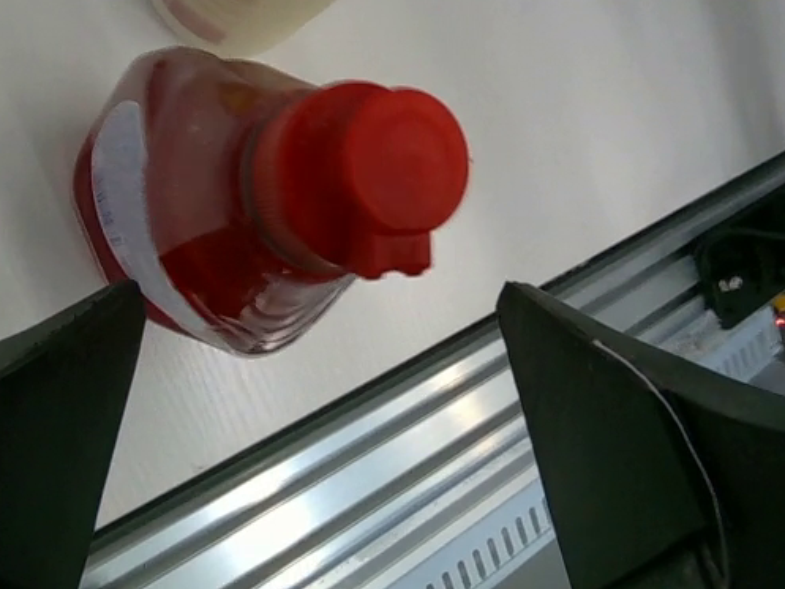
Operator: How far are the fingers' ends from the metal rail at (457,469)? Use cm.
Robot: 22.8 cm
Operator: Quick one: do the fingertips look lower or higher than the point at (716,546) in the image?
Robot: higher
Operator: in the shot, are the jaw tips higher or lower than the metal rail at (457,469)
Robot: higher
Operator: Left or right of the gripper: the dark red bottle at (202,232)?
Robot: left
